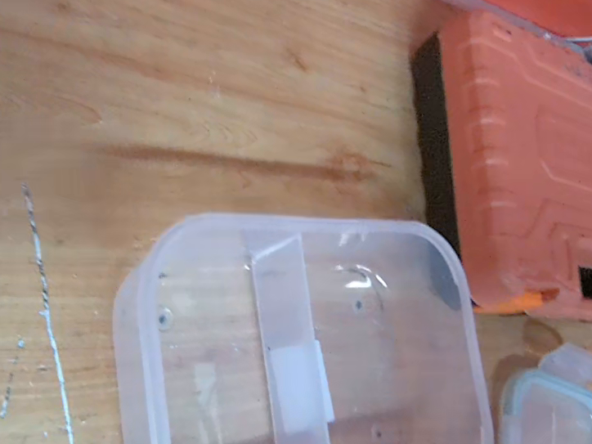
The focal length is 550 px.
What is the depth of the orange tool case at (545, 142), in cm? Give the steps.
Real size ≈ 19.2 cm
Edges: (534, 35), (563, 318)
Size in pixels = sqrt((563 - 534)^2 + (318 - 35)^2) = 284 px
Distance from the camera = focal length * real size / size in pixels = 550 * 19.2 / 284 = 37.2 cm
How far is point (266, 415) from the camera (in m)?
0.296
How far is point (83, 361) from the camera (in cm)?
24.8
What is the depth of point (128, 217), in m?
0.271
